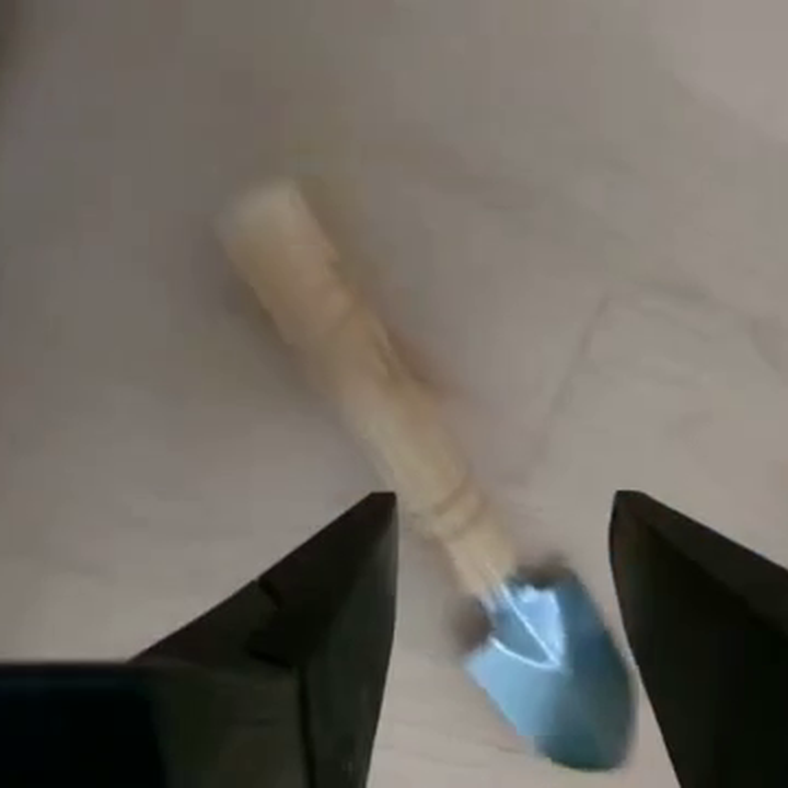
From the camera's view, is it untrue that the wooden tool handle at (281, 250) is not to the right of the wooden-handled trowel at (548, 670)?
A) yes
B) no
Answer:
B)
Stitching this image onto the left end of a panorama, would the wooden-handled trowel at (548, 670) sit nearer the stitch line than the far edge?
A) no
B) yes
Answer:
B)
